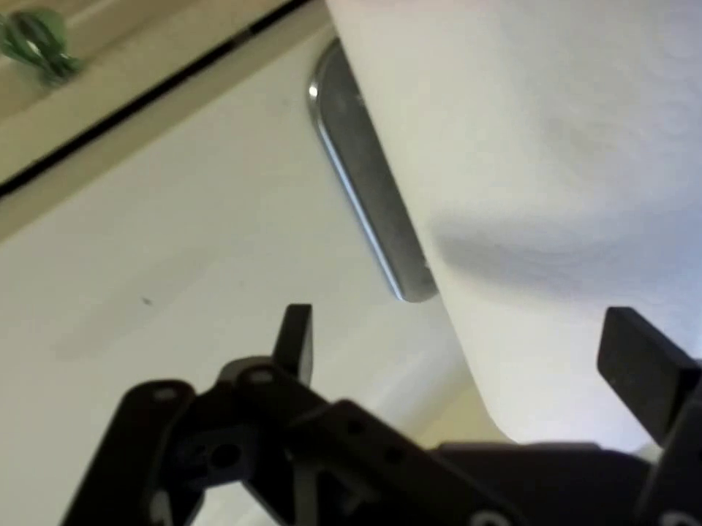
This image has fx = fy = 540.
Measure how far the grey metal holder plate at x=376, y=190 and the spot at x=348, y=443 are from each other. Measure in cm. 21.5 centimeters
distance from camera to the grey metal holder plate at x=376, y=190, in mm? 291 millimeters
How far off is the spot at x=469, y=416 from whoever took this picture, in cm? 42.1 centimeters
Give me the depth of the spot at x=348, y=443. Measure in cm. 8.7 centimeters
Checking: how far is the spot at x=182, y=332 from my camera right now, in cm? 26.1 centimeters
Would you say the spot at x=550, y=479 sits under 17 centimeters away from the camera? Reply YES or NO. YES
